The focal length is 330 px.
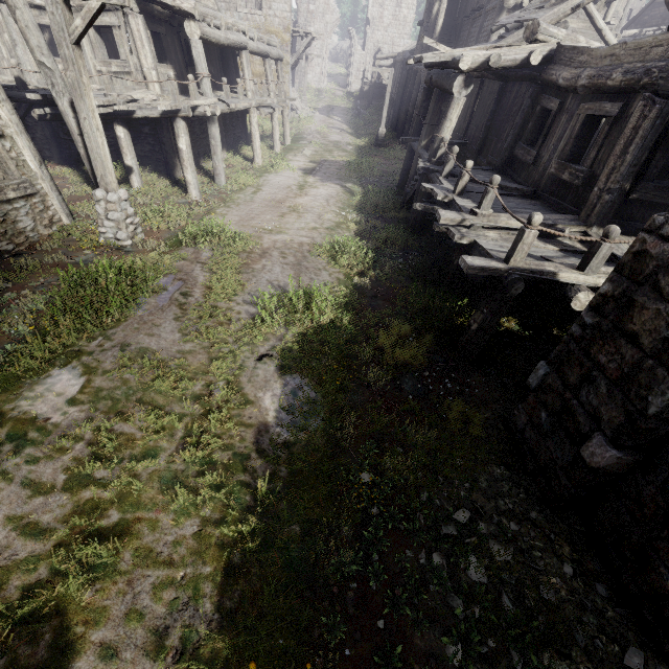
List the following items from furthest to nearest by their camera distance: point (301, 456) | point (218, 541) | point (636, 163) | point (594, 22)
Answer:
point (594, 22), point (636, 163), point (301, 456), point (218, 541)

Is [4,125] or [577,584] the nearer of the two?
[577,584]

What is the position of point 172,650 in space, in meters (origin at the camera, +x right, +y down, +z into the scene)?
(-1.28, 2.50, 2.64)

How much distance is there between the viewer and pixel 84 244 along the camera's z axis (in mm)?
8281

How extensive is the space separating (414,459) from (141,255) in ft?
23.6

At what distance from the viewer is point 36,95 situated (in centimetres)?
1034

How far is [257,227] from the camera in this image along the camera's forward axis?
10.0 metres

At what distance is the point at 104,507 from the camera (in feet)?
11.3

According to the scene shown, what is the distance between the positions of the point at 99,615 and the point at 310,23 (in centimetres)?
5992

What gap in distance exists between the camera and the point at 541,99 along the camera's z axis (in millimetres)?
8961

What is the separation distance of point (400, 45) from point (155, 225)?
53476 mm

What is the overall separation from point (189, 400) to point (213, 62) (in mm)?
19497

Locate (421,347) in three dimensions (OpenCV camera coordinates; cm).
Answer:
(160, 24, 612)

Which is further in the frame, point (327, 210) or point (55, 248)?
point (327, 210)

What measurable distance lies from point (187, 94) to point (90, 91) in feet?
30.5

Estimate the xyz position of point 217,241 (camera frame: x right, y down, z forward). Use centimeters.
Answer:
(-307, -244, 881)

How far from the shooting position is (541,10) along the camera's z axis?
13141 mm

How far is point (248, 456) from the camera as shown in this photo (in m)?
4.03

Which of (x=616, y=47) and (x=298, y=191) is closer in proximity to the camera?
(x=616, y=47)

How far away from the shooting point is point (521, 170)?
376 inches

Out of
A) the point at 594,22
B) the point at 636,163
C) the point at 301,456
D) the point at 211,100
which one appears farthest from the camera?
the point at 594,22

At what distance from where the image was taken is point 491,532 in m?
3.81

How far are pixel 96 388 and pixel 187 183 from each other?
944 centimetres
